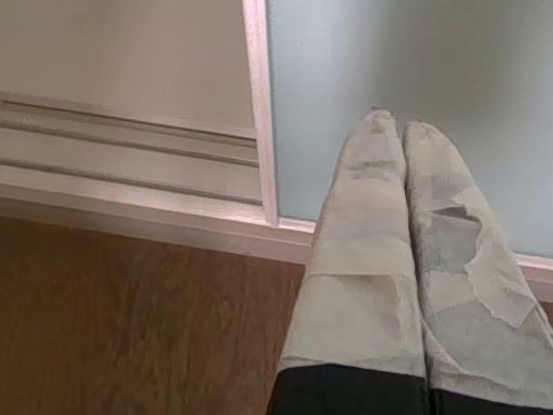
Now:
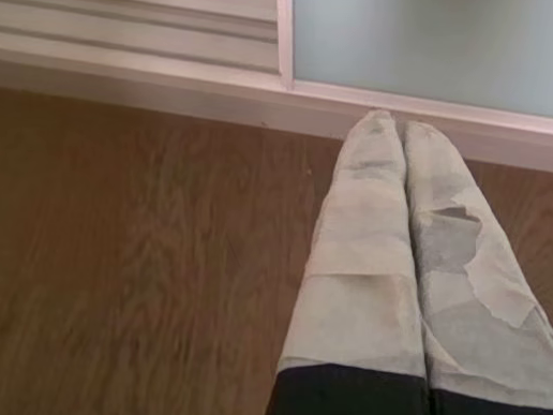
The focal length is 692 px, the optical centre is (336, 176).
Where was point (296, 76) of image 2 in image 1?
[280, 210]
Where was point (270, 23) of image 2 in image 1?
[249, 140]
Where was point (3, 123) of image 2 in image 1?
out of view
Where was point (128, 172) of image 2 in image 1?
[95, 310]
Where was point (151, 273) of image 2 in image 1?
out of view
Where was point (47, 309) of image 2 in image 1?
out of view
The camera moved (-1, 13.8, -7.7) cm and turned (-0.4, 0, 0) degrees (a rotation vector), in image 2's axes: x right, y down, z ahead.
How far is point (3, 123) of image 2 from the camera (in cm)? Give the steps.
In image 1: out of view, so can't triangulate
Depth by eye: about 80.1 cm
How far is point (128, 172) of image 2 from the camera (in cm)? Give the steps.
In image 1: (95, 310)
Lens distortion: small
Corrected for the turn = (95, 310) rotated by (0.4, 0, 0) degrees = (95, 305)
Disparity in y = 305 - 172 = 133 px
Pixels from centre = 305 - 176 = 129 px
Depth = (focal length * move down - pixels from centre * move ahead) / disparity = (692 * 13.8 - 129 * (-7.7)) / 133 = (9549.6 - (-993.3)) / 133 = 10542.9 / 133 = 79.3 cm
